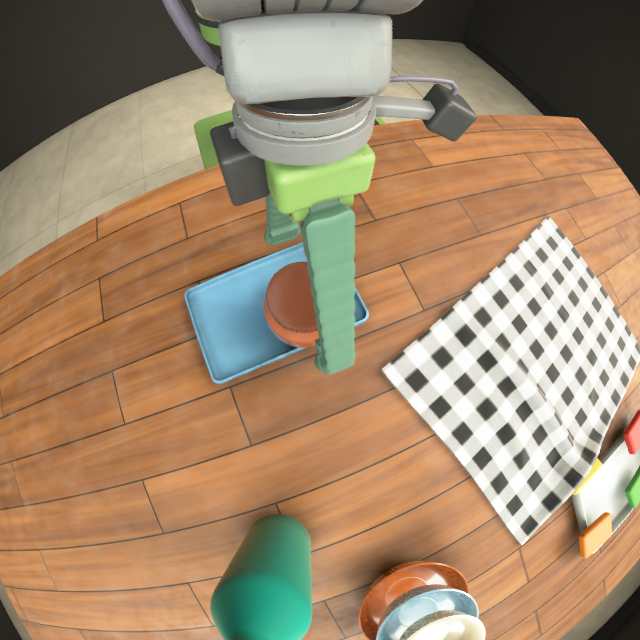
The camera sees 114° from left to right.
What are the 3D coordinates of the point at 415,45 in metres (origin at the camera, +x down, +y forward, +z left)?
(-2.421, 2.017, -0.842)

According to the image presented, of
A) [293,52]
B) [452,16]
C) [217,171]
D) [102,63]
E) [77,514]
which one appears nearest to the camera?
[293,52]

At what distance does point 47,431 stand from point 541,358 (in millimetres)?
785

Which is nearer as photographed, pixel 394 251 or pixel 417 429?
pixel 417 429

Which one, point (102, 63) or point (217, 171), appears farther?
point (102, 63)

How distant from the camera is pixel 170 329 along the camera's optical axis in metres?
0.416

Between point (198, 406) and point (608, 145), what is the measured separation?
2.851 meters

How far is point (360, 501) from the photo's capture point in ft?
1.170

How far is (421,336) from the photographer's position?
1.371 ft

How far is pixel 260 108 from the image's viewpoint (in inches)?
4.45

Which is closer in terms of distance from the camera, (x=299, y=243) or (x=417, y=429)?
(x=417, y=429)

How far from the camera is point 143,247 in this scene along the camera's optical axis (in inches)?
17.89

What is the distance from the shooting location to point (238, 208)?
0.479 m

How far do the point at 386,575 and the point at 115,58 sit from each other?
281.0 centimetres

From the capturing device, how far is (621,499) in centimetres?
33.8

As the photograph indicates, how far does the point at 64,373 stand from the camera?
387 millimetres

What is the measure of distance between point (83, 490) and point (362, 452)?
0.412m

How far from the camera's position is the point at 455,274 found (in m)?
0.457

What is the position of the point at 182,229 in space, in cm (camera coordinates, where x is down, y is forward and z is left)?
(-14.4, 46.6, 21.9)

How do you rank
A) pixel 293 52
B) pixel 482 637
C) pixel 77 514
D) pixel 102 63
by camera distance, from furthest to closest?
1. pixel 102 63
2. pixel 77 514
3. pixel 482 637
4. pixel 293 52

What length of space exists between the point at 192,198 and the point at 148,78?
2242 millimetres

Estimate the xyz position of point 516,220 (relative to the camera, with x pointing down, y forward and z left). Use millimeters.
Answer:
(-184, 499, -364)

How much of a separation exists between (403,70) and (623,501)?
265.1cm
